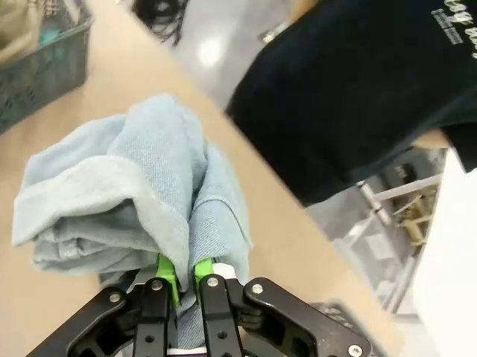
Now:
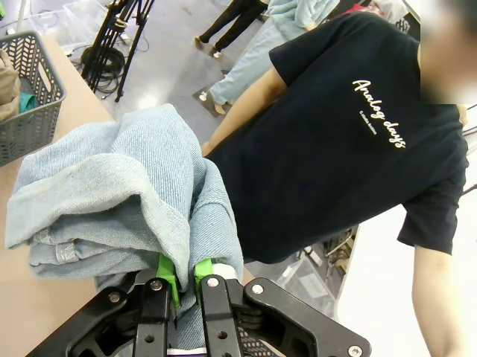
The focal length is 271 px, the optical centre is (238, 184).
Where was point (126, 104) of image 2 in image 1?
[185, 47]
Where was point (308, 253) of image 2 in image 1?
[377, 211]
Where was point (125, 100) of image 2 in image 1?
[184, 43]
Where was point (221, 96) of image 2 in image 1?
hidden
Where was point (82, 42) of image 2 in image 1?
out of view
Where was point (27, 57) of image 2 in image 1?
out of view
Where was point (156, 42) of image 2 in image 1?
out of view
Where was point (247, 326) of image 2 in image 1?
on the gripper
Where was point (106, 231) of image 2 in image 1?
moved
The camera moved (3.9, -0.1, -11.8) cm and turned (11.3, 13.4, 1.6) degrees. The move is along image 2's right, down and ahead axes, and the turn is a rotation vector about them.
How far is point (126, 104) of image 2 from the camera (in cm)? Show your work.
Same point in image 1: (185, 47)
Lens distortion: too large to triangulate
Depth ≈ 171.3 cm
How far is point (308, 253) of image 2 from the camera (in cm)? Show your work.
Same point in image 1: (377, 211)
Lens distortion: too large to triangulate
Depth ≈ 206.3 cm
